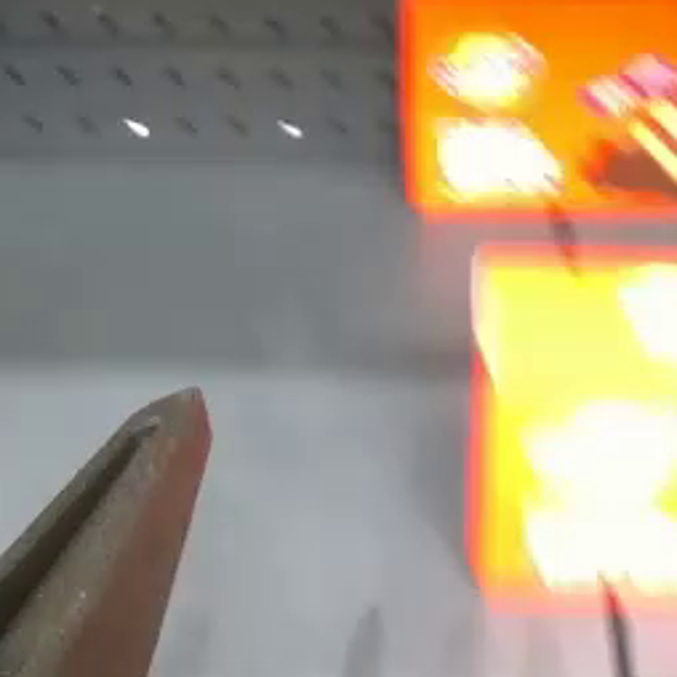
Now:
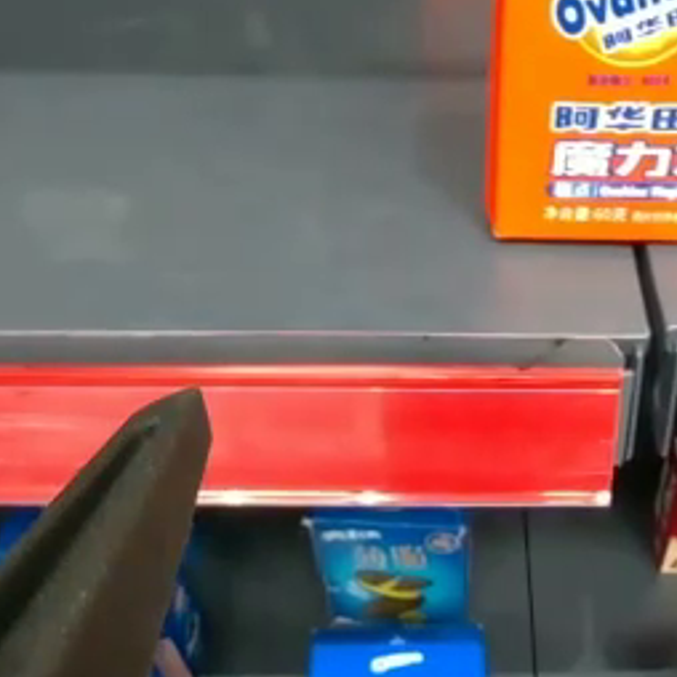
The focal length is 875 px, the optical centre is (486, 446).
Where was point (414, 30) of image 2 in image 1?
[404, 313]
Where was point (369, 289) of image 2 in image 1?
[364, 643]
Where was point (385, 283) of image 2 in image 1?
[379, 637]
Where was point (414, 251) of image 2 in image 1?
[405, 596]
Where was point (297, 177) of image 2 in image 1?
[297, 504]
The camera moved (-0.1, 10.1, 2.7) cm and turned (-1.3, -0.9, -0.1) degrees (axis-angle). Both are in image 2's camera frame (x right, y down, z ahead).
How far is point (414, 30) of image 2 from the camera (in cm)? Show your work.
Match in image 1: (404, 313)
Lens distortion: small
Without the rotation = (404, 313) rotated by (1.3, 0.9, 0.1) degrees = (418, 293)
Shift in y = 293 - 30 = 263 px
Pixels from centre = 293 - 446 = -153 px
Depth = (focal length × move down - pixels from centre × move ahead) / shift = (875 × 10.1 - (-153) × 2.7) / 263 = (8837.5 - (-413.1)) / 263 = 9250.6 / 263 = 35.2 cm
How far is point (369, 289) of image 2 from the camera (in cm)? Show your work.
Match in image 1: (364, 643)
Lens distortion: small
Without the rotation = (364, 643) rotated by (1.3, 0.9, 0.1) degrees = (378, 622)
Shift in y = 622 - 289 = 333 px
Pixels from centre = 622 - 446 = 176 px
Depth = (focal length × move down - pixels from centre × move ahead) / shift = (875 × 10.1 - 176 × 2.7) / 333 = (8837.5 - 475.2) / 333 = 8362.3 / 333 = 25.1 cm
